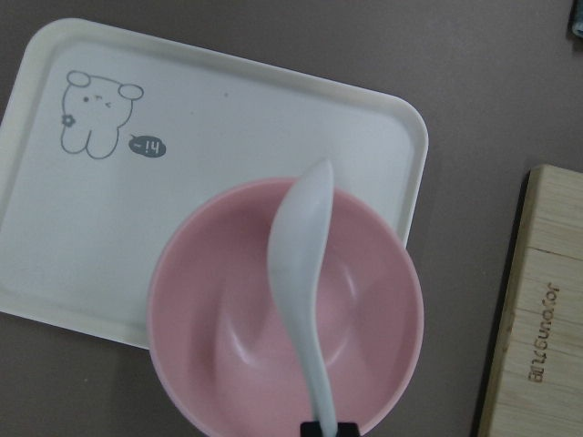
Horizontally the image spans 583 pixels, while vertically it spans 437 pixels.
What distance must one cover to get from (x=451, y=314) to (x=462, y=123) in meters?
0.145

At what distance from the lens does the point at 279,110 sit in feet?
1.052

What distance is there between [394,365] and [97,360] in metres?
0.215

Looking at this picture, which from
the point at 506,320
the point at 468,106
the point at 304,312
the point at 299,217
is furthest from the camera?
the point at 468,106

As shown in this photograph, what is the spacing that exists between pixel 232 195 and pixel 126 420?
0.198m

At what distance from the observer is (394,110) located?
0.318 m

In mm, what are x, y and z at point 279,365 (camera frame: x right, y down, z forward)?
(-8, 92, 261)

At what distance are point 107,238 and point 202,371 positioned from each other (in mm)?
135

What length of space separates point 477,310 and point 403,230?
8.1 cm

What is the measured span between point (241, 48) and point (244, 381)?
0.791ft

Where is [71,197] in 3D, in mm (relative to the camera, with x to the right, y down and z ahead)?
(-164, -15, 312)

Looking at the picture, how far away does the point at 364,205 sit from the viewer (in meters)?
0.213

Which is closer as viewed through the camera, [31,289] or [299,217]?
[299,217]

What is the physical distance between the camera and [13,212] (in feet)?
1.019

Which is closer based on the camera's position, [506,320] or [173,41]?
[506,320]

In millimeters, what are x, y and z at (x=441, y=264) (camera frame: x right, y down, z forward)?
(111, 35, 314)

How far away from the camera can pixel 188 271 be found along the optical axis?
0.232m

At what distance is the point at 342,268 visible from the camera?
253 mm

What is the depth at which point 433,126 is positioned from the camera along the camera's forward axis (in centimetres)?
32.4

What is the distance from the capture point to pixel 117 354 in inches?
11.95

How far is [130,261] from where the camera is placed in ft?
1.013

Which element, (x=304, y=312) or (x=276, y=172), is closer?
(x=304, y=312)

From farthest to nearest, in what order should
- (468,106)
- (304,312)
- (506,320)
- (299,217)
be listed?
(468,106) → (506,320) → (299,217) → (304,312)
